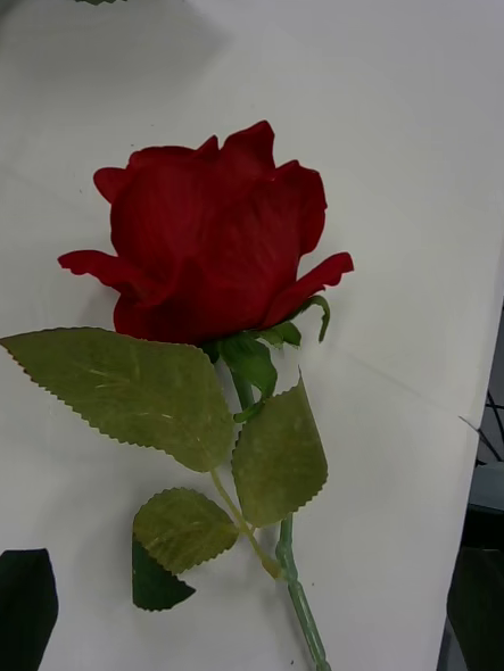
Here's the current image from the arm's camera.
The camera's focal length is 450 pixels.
Which one is closer to the lens, the spot at pixel 142,303 or the spot at pixel 474,198, in this image? The spot at pixel 142,303.
Hey, which is nearer the camera, the spot at pixel 31,166 or the spot at pixel 252,465? The spot at pixel 252,465.
What depth does the camera see the spot at pixel 256,601 at? ~16.2 centimeters.
Tell me the distance between the camera and the spot at pixel 10,320. ~15.8 centimeters.
How far off is the spot at pixel 492,614 from whoever took this picture? ~8.6 centimeters.
